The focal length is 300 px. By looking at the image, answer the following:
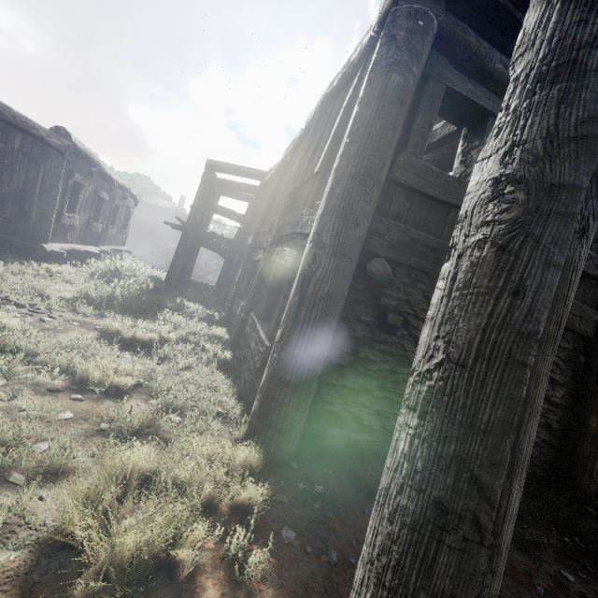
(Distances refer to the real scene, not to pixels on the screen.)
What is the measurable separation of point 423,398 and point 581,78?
122 cm

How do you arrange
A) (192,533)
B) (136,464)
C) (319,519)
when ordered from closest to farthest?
(192,533) → (136,464) → (319,519)

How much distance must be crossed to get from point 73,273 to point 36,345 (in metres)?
5.32

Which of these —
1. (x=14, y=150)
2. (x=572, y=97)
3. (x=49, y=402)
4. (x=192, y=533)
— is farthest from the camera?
(x=14, y=150)

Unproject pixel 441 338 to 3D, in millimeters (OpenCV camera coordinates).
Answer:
(513, 143, 1076)

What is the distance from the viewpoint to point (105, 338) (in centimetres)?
422

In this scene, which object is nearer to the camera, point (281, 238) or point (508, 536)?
point (508, 536)

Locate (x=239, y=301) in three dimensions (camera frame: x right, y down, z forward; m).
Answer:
(-1.27, 0.05, 6.41)

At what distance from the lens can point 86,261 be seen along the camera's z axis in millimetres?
10617

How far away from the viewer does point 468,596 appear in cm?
88

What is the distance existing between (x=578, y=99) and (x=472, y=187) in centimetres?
38

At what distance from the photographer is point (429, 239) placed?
3.45m

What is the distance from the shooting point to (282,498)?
230 centimetres

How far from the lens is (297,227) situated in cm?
406

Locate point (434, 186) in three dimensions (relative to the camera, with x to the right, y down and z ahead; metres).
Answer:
(1.51, -1.26, 3.35)

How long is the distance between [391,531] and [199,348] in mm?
4318

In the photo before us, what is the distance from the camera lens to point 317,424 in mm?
3197

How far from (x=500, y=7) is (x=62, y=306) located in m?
7.35

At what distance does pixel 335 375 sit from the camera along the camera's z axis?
3258 millimetres

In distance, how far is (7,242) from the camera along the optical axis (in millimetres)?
7230

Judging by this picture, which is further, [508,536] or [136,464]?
[136,464]

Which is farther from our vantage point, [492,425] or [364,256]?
[364,256]

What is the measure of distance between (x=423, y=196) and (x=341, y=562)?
347 cm
